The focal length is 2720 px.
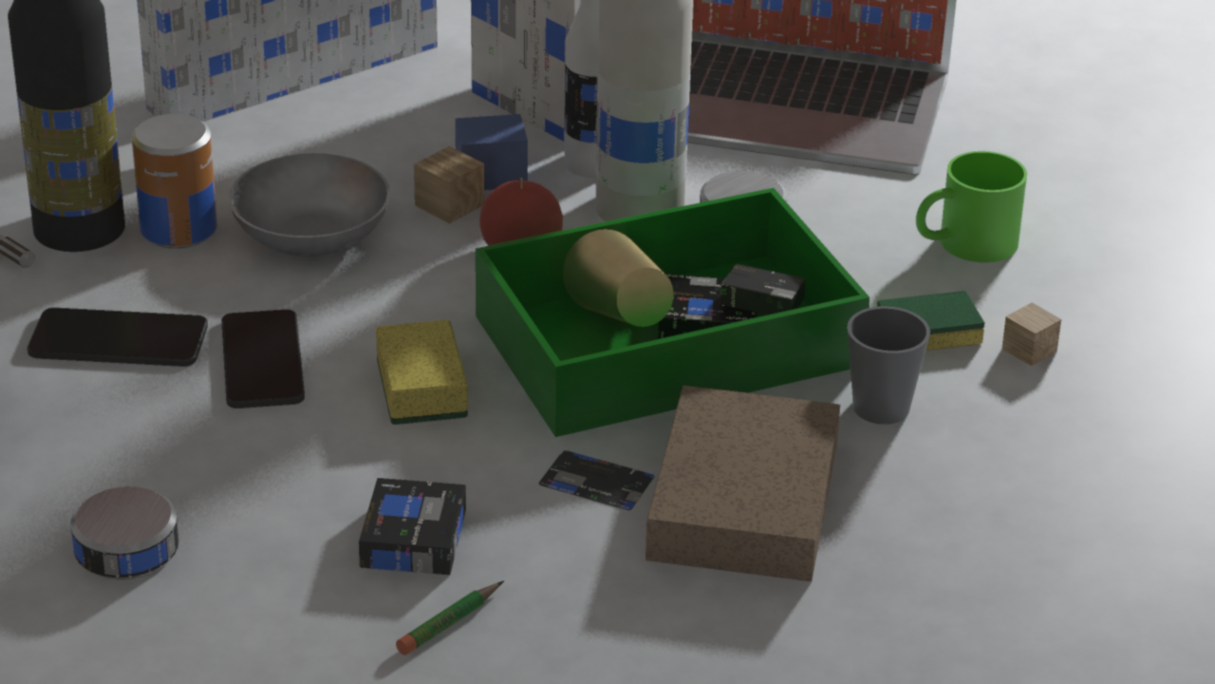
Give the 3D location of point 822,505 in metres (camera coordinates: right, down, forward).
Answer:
(0.176, 0.134, 2.232)

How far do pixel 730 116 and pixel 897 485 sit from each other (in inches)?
24.26

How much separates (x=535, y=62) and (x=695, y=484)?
2.203 ft

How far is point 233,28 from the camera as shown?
276.5 centimetres

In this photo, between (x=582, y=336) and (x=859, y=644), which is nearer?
(x=859, y=644)

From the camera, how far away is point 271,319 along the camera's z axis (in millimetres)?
2489

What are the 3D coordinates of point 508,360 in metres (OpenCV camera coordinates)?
(-0.089, 0.017, 2.446)

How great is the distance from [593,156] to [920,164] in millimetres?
329

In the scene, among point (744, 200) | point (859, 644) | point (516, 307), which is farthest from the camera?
point (744, 200)

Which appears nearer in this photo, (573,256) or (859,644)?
(859,644)

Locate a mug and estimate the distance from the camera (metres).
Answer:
(979, 207), 2.572 metres

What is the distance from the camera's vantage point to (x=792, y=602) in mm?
2185

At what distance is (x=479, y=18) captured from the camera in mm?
2798

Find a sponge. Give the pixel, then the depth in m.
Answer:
(421, 371), 2.377 m

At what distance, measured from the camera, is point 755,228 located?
2578 millimetres

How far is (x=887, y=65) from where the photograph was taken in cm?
290.1

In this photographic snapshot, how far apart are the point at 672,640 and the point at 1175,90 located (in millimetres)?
1055

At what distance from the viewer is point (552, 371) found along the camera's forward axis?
2.331 m

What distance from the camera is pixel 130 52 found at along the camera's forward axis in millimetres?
2917
